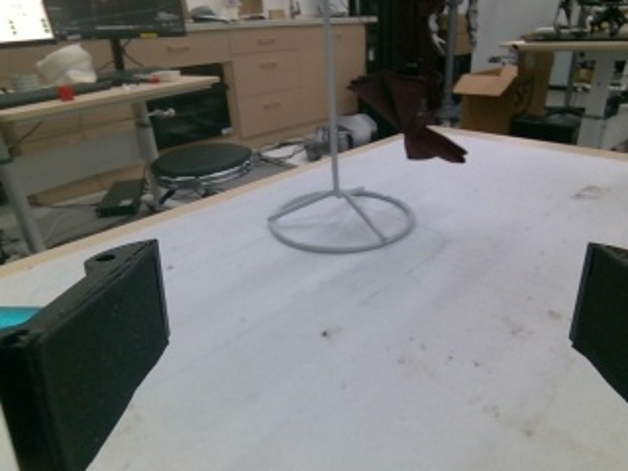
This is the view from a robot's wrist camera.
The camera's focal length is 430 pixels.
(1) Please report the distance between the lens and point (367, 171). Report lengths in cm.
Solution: 54.1 cm
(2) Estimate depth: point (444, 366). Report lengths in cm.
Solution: 23.4 cm
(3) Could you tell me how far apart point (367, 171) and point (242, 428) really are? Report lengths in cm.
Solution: 39.1 cm
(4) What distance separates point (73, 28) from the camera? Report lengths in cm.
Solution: 162.6 cm
